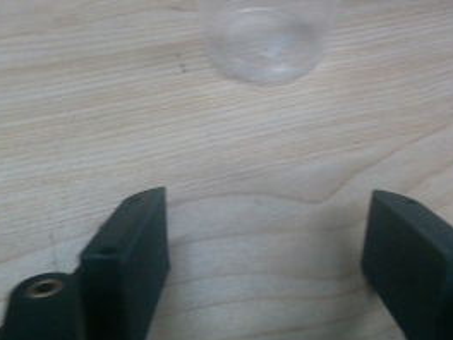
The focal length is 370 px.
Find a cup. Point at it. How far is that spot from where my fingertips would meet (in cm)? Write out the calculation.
Where the fingertips would meet: at (265, 231), depth ≈ 11.4 cm
Cup: at (265, 35), depth ≈ 15.6 cm
Forward = object depth − fingertip depth = 15.6 − 11.4 = 4.2 cm
Right of the fingertips ≈ 0.4 cm
Down from the fingertips ≈ -7.9 cm
Straight-line distance = √(forward² + right² + down²) = √(4.2² + 0.4² + (-7.9)²) = 9.0 cm
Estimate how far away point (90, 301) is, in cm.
6.7
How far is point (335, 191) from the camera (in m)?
0.120
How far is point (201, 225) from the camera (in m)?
0.114
